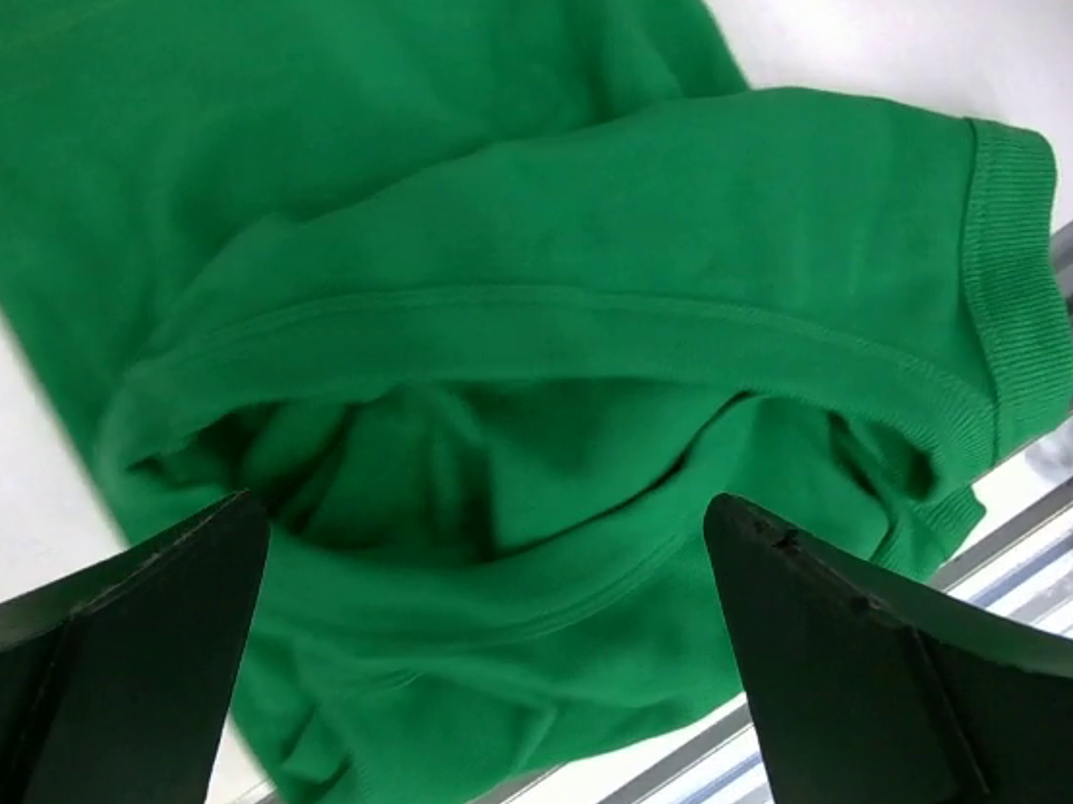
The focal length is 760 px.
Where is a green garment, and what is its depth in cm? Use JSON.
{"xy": [441, 250], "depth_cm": 18.8}
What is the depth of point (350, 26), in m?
0.210
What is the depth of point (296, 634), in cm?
20.2
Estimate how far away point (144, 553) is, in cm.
11.0
